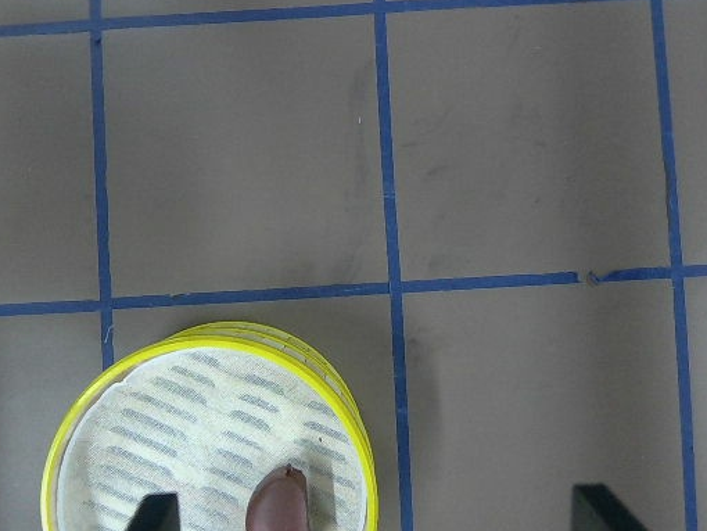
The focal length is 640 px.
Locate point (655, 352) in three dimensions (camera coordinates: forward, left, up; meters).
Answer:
(0.550, -0.254, -0.074)

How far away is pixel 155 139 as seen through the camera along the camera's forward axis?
0.539 metres

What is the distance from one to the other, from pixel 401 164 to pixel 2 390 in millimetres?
388

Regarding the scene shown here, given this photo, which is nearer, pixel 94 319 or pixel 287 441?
pixel 287 441

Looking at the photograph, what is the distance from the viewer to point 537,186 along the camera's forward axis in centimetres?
54.9

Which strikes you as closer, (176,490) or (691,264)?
(176,490)

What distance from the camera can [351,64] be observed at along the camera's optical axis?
1.790 feet

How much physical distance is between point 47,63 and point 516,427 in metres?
0.504

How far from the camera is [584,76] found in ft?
1.812

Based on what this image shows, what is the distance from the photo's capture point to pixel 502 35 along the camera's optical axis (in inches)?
21.67

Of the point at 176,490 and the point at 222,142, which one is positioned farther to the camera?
the point at 222,142

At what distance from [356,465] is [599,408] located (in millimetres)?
227

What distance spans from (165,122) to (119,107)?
0.041m

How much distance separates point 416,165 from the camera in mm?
546

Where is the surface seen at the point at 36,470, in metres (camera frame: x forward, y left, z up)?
(0.530, 0.267, -0.173)

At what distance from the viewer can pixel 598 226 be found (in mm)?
550

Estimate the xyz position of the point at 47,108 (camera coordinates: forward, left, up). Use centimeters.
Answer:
(53.6, 26.1, 13.4)

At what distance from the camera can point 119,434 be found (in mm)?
448

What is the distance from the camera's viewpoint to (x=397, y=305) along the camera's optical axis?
54.3 cm

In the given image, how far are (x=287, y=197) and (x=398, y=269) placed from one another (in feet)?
0.368

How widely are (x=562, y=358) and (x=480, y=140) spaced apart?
0.645 feet
